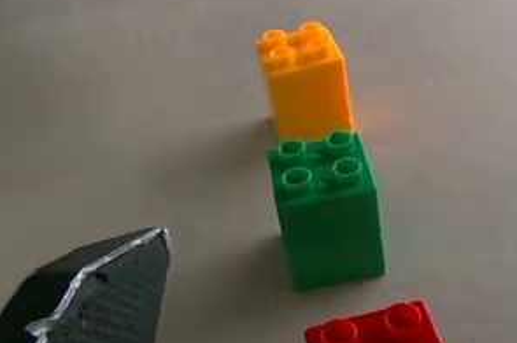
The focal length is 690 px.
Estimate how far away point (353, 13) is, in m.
0.371
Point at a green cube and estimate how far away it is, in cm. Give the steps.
Position in the image: (325, 191)
Edge pixels: (316, 142), (341, 280)
Size in pixels = √((341 - 316)² + (280 - 142)²) = 140 px
Actual size ≈ 4.6 cm
Distance from the camera = focal length × actual size / size in pixels = 690 × 4.6 / 140 = 22.7 cm
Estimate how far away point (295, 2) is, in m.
0.388
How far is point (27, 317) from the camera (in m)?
0.070
